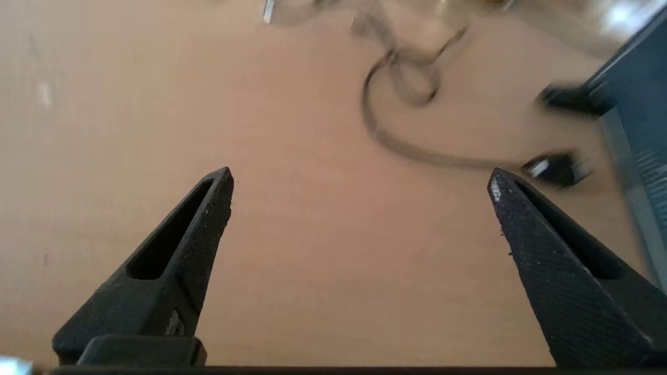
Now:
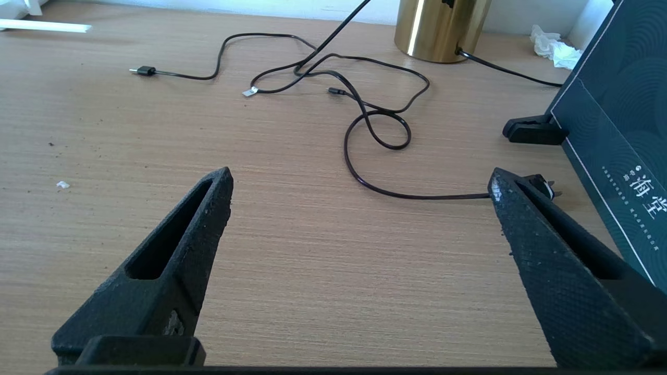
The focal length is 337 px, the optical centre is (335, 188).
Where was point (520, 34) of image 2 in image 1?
out of view
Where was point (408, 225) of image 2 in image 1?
[425, 192]
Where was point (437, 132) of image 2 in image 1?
[468, 88]
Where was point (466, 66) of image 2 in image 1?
[508, 13]
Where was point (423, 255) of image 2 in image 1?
[438, 226]
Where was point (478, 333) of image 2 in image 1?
[487, 315]
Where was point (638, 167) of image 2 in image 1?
out of view
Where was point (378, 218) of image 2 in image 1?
[394, 181]
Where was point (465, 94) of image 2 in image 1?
[503, 46]
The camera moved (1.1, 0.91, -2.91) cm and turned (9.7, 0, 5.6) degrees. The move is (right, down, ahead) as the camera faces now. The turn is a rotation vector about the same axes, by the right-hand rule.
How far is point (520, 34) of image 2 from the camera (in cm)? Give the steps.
In image 1: out of view, so can't triangulate
Estimated depth ≈ 55.8 cm
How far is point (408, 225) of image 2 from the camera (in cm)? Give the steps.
In image 1: (425, 192)
Lens distortion: small
Without the rotation = (425, 192) rotated by (-9.7, 0, -5.6) degrees = (429, 241)
Shift in x = 429 − 408 = 21 px
Pixels from centre = 429 − 335 = 94 px
Depth = (focal length × move right − pixels from centre × move ahead) ÷ shift = (337 × 1.1 − 94 × (-2.91)) ÷ 21 = (370.7 − (-273.54)) ÷ 21 = 644.24 ÷ 21 = 30.7 cm
